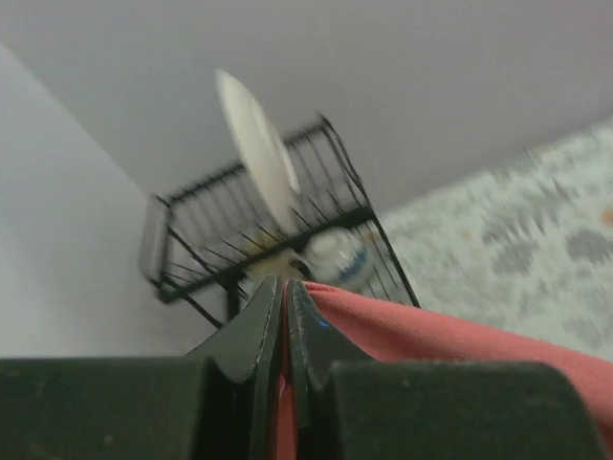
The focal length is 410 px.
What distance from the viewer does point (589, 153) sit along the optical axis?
0.657 m

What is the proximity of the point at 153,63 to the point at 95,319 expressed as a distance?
13.96 inches

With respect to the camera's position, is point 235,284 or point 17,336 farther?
point 235,284

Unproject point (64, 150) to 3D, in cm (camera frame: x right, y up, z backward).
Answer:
(-33.0, 10.9, -54.4)

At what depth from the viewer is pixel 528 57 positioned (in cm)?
62.0

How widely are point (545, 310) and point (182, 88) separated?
57.7cm

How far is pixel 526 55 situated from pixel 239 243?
535mm

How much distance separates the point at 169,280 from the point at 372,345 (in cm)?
40.2

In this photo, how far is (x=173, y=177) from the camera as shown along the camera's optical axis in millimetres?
688

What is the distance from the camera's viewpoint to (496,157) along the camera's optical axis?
729 millimetres

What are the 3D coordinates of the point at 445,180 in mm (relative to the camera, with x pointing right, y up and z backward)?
(251, 89, -753)

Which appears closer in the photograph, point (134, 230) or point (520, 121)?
point (134, 230)

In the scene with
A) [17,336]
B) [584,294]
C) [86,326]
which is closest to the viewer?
[17,336]

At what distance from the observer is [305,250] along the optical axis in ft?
2.167

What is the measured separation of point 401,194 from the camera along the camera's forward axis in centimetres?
76.5

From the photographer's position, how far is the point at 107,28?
1.753ft

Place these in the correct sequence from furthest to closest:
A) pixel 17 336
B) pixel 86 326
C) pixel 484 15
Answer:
pixel 484 15
pixel 86 326
pixel 17 336

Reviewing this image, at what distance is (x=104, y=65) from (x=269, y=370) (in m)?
0.616

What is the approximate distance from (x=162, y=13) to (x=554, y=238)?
614 mm

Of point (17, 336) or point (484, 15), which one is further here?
point (484, 15)

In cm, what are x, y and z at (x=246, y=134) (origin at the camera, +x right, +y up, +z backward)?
(-5.7, 9.1, -39.3)

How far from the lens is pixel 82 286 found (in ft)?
1.537

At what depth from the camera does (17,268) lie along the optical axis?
398 mm
